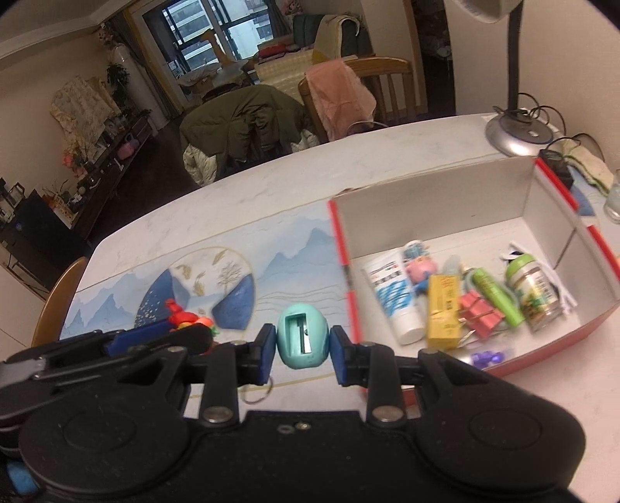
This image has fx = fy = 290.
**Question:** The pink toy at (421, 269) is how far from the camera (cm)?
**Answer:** 31.5 centimetres

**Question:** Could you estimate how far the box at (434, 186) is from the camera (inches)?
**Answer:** 12.1 inches

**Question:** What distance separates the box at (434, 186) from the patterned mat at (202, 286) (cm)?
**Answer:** 37.6 centimetres

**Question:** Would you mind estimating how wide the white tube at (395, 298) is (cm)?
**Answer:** 3.8 centimetres

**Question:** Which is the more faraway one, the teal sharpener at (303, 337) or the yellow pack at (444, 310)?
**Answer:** The yellow pack

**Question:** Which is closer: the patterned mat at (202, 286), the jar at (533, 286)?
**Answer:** The jar

